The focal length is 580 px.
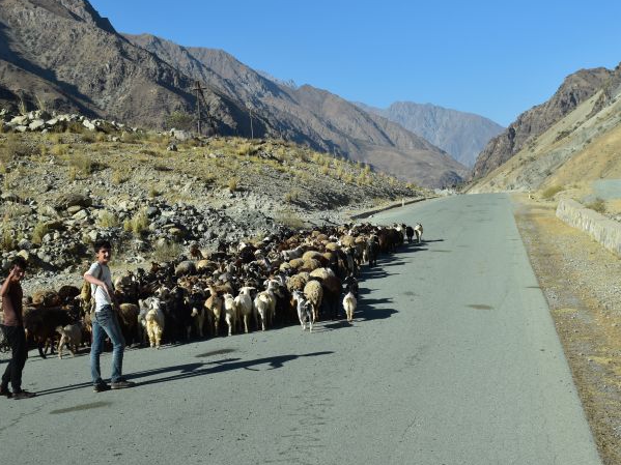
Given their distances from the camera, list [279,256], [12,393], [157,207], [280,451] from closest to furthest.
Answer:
[280,451], [12,393], [279,256], [157,207]

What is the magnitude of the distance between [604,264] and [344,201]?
25596 millimetres

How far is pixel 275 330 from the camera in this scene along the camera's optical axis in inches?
404

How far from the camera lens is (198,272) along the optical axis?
13.8 metres

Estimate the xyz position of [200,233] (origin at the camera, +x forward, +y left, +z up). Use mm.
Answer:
(21519, 4060, -37)

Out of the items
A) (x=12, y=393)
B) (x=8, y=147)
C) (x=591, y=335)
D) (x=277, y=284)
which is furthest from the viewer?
(x=8, y=147)

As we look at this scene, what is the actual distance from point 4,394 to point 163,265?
862 cm

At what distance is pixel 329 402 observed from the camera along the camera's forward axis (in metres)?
6.58

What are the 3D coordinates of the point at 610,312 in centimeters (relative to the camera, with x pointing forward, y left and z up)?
(1015, -524, -140)

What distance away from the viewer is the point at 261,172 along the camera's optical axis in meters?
37.4

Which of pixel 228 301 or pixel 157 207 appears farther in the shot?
pixel 157 207

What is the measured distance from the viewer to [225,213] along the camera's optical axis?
24413 millimetres

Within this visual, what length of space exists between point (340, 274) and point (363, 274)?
1.00 m

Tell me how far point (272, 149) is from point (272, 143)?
536 cm

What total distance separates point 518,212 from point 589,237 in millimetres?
14824

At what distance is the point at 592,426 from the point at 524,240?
15.7m

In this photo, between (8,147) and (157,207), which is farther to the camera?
(8,147)

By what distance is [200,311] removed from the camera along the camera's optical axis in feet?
33.8

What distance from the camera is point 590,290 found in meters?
12.0

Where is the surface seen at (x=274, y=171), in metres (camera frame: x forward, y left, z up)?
(39.33, 2.46, 4.14)

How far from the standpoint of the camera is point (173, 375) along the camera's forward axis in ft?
26.0

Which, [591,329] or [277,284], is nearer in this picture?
[591,329]

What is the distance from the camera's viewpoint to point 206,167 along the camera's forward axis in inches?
1355
